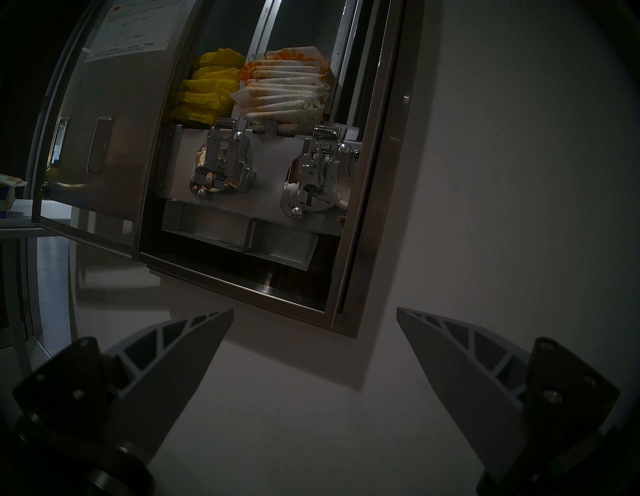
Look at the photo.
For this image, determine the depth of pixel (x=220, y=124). 10.7 in.
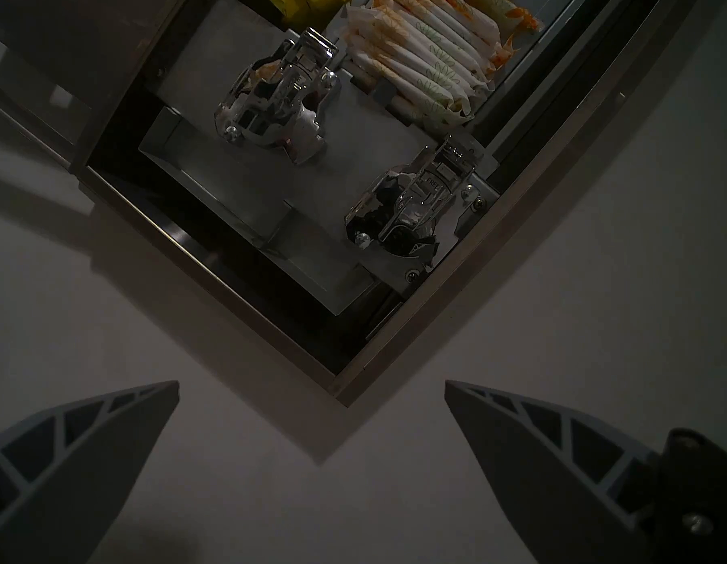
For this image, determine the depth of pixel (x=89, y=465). 2.5 in.
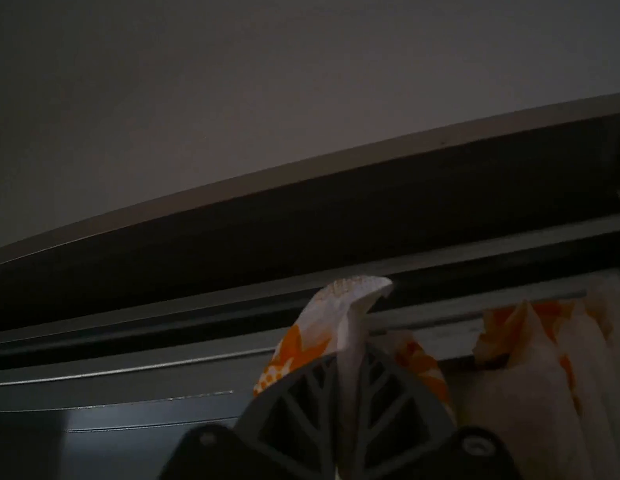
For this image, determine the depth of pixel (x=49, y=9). 12.6 in.
